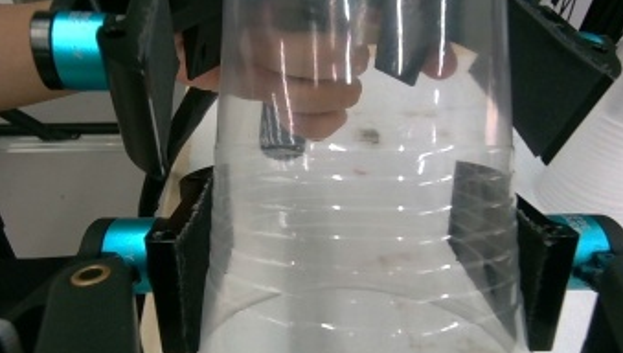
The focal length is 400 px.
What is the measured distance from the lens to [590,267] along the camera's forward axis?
3.08 inches

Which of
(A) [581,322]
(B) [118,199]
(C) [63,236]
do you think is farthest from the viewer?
(B) [118,199]

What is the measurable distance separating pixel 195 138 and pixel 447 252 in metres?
0.34

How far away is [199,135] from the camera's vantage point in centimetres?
37.2

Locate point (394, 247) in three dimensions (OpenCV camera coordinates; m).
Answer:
(0.013, 0.011, 0.062)

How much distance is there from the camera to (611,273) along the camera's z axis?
6.6cm

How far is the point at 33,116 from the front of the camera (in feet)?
4.76

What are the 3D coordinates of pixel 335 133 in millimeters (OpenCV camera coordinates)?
(4, -7, 64)

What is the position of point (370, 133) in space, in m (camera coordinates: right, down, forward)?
(0.009, -0.007, 0.063)

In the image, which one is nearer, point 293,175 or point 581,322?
point 293,175

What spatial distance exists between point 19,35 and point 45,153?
129.4 cm

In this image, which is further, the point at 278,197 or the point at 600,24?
the point at 600,24

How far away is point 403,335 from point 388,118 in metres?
0.03

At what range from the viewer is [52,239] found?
3.478 feet

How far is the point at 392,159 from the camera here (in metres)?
0.06

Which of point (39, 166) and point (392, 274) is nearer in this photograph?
point (392, 274)

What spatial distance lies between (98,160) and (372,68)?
144.7 cm

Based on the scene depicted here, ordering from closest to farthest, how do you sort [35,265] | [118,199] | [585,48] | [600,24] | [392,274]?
[392,274] → [585,48] → [35,265] → [118,199] → [600,24]

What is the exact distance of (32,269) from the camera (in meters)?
0.44

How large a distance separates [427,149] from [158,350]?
21.2 centimetres

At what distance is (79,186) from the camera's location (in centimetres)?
122.4

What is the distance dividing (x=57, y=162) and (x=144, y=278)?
147.9cm

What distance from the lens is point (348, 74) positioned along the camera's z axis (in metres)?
0.06
